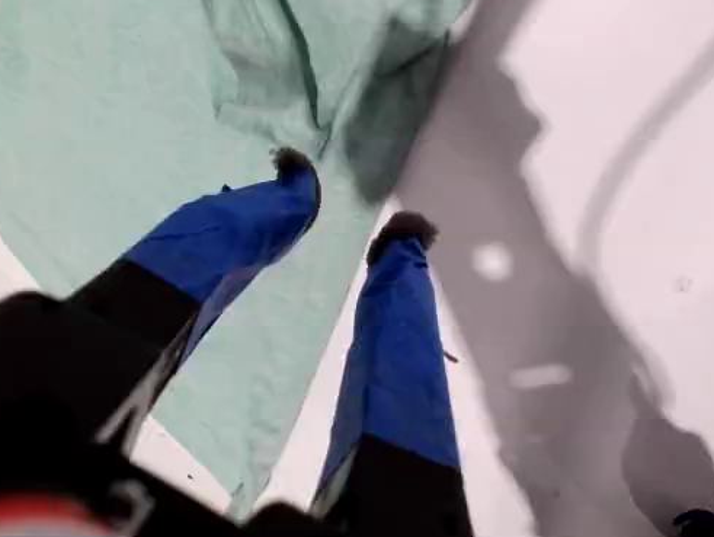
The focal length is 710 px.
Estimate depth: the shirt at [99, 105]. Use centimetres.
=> about 32.6 cm
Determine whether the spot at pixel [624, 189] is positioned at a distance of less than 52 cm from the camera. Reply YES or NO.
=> YES
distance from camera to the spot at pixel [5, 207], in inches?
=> about 14.8 in
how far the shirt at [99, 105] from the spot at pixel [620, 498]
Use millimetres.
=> about 275 mm
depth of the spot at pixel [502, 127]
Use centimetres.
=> about 24.9 cm
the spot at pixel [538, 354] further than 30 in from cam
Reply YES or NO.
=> NO
